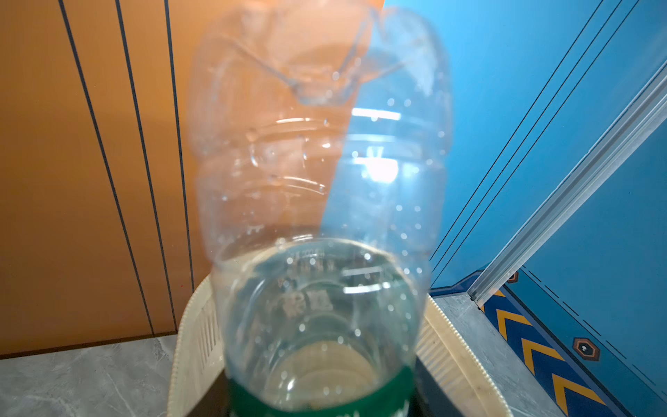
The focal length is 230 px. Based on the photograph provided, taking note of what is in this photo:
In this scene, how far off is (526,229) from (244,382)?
0.774 m

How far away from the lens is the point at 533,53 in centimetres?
33.5

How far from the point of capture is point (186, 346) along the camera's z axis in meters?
0.170

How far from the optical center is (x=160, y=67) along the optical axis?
22.7 cm

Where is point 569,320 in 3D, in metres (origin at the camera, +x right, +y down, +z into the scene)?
(0.581, 0.258, 0.556)

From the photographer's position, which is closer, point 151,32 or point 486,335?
point 151,32

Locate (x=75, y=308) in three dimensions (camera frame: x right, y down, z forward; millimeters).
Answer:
(-384, 150, 360)

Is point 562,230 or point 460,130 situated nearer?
point 460,130

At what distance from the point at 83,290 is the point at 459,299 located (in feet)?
2.763

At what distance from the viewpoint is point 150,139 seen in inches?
10.24

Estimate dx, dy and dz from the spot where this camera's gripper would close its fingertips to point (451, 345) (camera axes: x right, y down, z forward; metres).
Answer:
(0.125, 0.079, 0.136)

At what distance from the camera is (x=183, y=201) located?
1.022 feet

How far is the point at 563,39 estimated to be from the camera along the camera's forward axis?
13.20 inches

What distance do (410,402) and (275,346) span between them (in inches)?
1.88

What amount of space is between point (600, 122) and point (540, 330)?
480 mm

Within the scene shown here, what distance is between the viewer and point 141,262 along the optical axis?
348mm

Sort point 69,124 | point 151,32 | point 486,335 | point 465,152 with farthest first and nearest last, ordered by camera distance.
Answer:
point 486,335
point 465,152
point 69,124
point 151,32

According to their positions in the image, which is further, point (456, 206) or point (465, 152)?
point (456, 206)

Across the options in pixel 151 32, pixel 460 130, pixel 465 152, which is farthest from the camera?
pixel 465 152

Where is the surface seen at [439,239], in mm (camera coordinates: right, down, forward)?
(266, 75, 545)

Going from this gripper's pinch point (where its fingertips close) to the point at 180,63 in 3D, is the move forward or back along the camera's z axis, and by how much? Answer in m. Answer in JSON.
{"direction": "forward", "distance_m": 0.136}

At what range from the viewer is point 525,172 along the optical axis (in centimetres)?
48.9

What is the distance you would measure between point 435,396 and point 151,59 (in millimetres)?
307

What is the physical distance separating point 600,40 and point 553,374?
2.226 feet

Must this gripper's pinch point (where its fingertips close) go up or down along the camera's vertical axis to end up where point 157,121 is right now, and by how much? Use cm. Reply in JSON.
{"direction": "up", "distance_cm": 13.5}

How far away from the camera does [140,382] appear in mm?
376

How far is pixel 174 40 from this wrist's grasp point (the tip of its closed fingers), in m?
0.271
